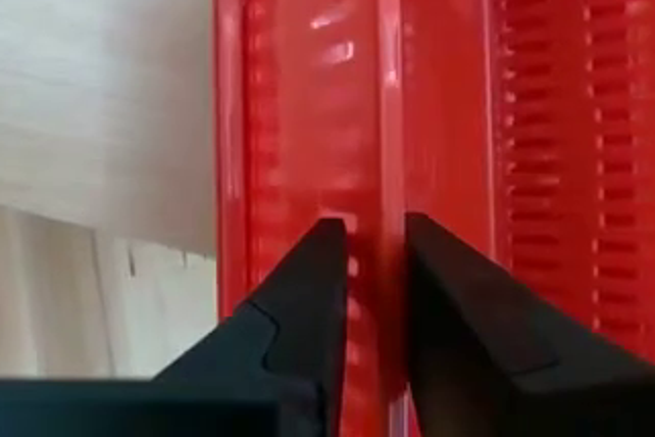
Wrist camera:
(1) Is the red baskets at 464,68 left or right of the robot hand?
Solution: Right
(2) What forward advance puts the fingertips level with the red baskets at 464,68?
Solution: 0.101 m
